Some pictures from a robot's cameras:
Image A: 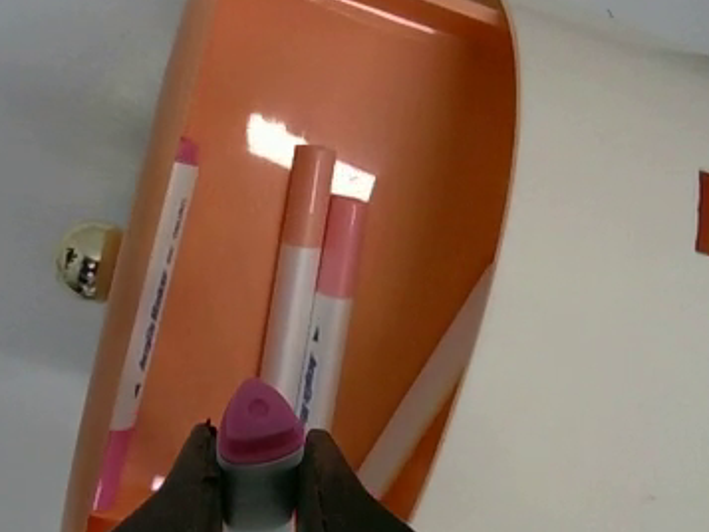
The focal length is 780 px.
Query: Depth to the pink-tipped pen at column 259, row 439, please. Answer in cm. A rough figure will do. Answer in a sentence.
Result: The range from the camera to the pink-tipped pen at column 259, row 439 is 12 centimeters.
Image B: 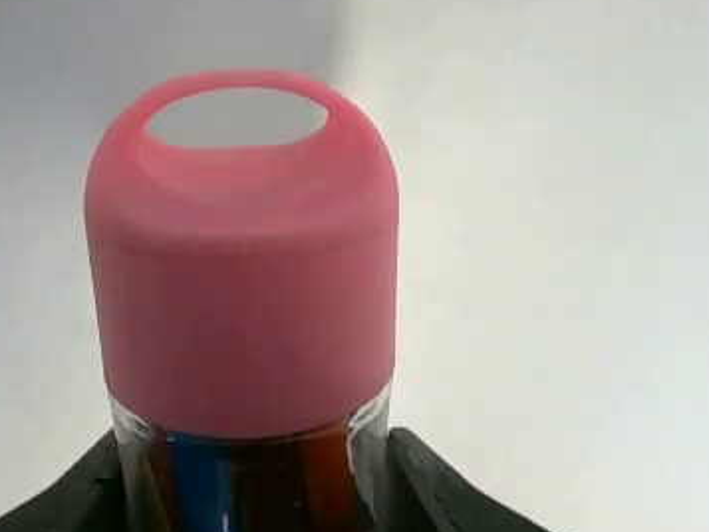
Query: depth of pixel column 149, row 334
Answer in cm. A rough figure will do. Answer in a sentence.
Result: The camera is separated from pixel column 149, row 334 by 10 centimeters.
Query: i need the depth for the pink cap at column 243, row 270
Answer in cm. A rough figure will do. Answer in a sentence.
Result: The picture puts the pink cap at column 243, row 270 at a depth of 10 centimeters.
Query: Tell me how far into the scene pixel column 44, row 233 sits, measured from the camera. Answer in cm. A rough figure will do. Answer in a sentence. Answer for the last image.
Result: Pixel column 44, row 233 lies at roughly 22 centimeters from the camera.
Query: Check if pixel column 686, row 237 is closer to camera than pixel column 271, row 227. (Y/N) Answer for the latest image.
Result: N.
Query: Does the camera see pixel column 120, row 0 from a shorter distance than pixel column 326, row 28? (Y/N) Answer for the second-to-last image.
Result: N.
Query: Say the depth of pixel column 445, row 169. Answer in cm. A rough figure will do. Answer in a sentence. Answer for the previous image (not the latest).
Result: Pixel column 445, row 169 is at a depth of 24 centimeters.
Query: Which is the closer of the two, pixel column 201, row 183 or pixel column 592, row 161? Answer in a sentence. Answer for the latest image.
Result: Of pixel column 201, row 183 and pixel column 592, row 161, the shallower in depth is pixel column 201, row 183.
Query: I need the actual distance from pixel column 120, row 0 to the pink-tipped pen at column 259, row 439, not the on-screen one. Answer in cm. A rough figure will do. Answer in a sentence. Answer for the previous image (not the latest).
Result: In the real scene, pixel column 120, row 0 and the pink-tipped pen at column 259, row 439 are separated by 32 centimeters, point to point.
